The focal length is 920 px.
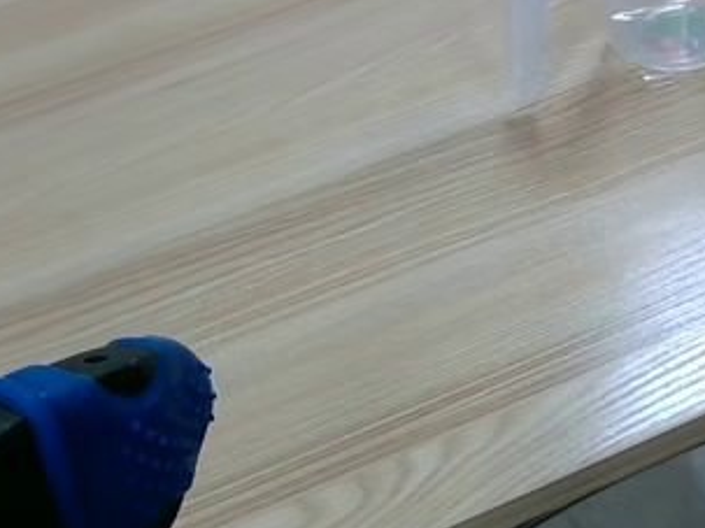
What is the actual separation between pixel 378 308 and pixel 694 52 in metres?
0.198

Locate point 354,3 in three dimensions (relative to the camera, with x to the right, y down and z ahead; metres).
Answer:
(0.003, -0.154, 0.564)

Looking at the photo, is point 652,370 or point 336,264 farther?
point 336,264

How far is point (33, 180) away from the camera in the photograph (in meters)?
0.513

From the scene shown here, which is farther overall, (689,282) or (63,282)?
(63,282)

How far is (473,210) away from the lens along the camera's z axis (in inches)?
15.92

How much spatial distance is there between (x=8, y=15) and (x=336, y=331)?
414mm

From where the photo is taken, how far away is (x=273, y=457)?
339mm

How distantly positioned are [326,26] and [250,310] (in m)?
0.221

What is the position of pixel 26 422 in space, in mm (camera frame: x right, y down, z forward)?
(-30, 15, 89)

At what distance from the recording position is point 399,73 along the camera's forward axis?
0.496 meters

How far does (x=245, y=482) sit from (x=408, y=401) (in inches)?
2.57

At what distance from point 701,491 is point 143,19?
2.663 feet

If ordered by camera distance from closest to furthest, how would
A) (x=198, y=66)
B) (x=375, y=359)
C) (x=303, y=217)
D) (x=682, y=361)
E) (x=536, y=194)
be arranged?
(x=682, y=361), (x=375, y=359), (x=536, y=194), (x=303, y=217), (x=198, y=66)

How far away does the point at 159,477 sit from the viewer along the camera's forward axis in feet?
0.344

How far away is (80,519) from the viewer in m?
0.094

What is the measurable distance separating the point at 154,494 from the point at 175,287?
323mm

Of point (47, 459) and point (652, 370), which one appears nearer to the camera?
point (47, 459)

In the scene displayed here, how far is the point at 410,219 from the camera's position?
41.1 cm

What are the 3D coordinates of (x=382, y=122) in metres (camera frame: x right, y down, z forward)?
(0.016, -0.070, 0.469)

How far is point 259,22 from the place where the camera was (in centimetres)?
57.6

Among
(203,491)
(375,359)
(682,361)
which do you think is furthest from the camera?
(375,359)

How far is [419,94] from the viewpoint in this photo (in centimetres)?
47.9
